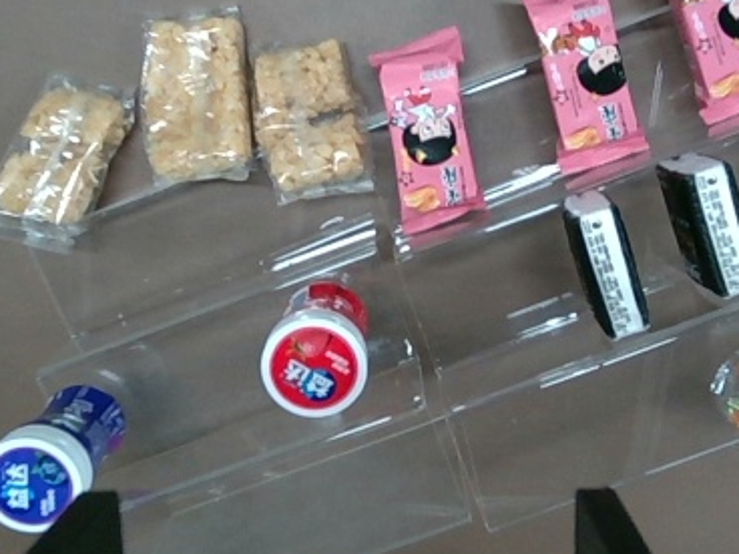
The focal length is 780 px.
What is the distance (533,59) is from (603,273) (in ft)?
0.621

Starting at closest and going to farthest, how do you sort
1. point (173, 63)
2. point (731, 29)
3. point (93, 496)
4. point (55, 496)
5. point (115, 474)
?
1. point (93, 496)
2. point (55, 496)
3. point (731, 29)
4. point (173, 63)
5. point (115, 474)

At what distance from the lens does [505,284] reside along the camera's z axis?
56.6 centimetres

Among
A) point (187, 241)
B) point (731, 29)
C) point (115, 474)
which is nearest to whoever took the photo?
point (731, 29)

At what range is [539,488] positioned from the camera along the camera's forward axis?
1.969 feet

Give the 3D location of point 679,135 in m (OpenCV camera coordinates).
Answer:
(0.217, -0.099, 0.526)

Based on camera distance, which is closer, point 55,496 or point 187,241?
point 55,496

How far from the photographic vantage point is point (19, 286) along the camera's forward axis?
0.578 m

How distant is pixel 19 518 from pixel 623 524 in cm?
38.8

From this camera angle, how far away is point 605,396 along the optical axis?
1.911 ft

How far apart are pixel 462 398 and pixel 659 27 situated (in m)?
0.303

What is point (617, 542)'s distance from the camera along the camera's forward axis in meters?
0.116

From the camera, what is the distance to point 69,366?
588 mm

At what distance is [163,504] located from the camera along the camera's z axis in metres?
0.616

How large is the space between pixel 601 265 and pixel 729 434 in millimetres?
260

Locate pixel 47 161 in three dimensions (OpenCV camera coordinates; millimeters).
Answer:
(-214, -77, 519)

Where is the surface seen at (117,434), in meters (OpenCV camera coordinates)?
(-0.156, 0.097, 0.493)

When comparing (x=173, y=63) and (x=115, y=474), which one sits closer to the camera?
(x=173, y=63)

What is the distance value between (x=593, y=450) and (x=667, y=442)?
2.26 inches

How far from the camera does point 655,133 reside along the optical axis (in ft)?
1.745

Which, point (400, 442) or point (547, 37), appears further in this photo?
point (400, 442)

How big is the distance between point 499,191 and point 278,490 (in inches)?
11.16

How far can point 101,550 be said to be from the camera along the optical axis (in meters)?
0.135
